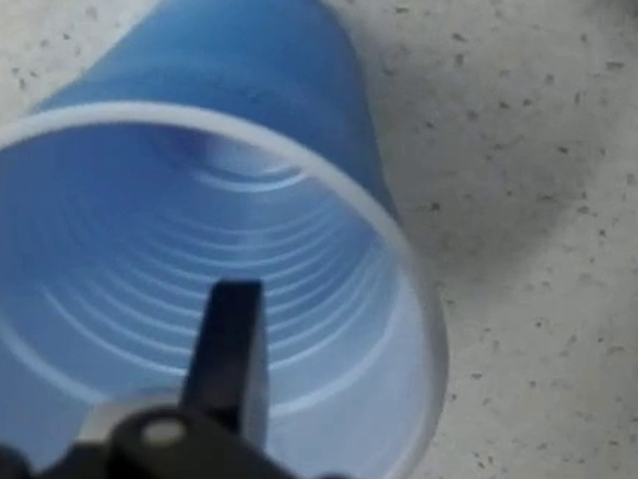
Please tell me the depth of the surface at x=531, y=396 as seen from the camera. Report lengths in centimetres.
It's roughly 33.1 cm from the lens.
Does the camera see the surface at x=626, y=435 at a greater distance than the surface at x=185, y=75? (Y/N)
Y
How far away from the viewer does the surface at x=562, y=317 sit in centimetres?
Estimated at 31.5 cm.
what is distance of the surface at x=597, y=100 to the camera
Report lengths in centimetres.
I'd estimate 28.0 cm.
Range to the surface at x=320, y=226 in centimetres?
Roughly 26.2 cm.
